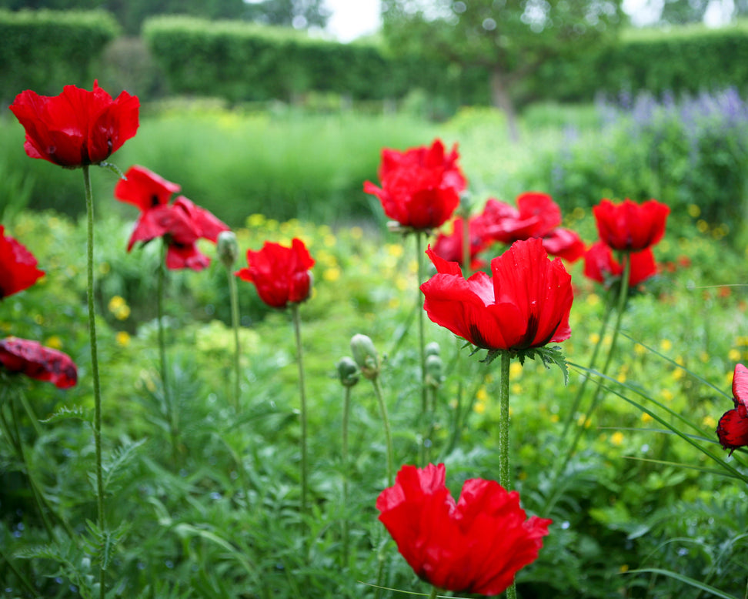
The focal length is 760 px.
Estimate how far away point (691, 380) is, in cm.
133.3
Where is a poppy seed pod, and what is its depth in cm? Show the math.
Pixel: (365, 356)
Endpoints: (357, 333), (374, 378)
Apparent span = sqrt((374 - 357)^2 + (378 - 333)^2) = 48 px
Actual span: about 4.5 cm
Distance = focal length * actual span / apparent span = 760 * 4.5 / 48 = 71.2 cm
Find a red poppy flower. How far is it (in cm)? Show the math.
Pixel: (459, 530)
Endpoints: (378, 497), (535, 559)
Apparent span = sqrt((535 - 378)^2 + (559 - 497)^2) = 169 px
Actual span: about 11.1 cm
Distance = focal length * actual span / apparent span = 760 * 11.1 / 169 = 49.9 cm
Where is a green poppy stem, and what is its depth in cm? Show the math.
Pixel: (162, 357)
Endpoints: (162, 239), (175, 465)
Apparent span = sqrt((175 - 162)^2 + (465 - 239)^2) = 226 px
Actual span: about 29.6 cm
Distance = focal length * actual span / apparent span = 760 * 29.6 / 226 = 99.5 cm
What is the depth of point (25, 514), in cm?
116.8
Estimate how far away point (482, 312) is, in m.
0.548
